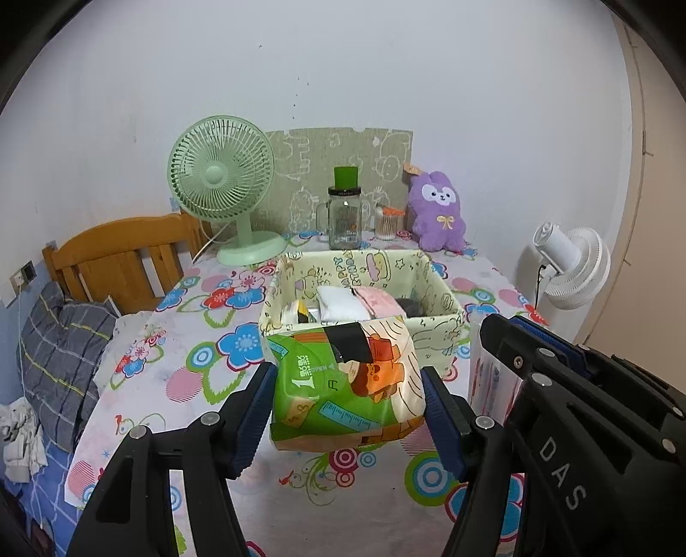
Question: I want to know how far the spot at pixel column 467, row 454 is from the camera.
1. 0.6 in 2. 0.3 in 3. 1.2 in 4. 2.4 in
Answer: 4

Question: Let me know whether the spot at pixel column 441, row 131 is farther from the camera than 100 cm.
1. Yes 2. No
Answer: 2

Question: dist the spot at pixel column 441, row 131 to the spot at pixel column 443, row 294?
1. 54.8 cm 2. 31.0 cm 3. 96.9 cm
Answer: 1

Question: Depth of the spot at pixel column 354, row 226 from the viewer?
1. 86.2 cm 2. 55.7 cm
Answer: 2

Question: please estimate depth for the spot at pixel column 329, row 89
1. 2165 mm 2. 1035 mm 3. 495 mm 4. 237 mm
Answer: 3

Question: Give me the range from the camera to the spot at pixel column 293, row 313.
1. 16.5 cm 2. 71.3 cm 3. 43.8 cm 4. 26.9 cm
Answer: 4

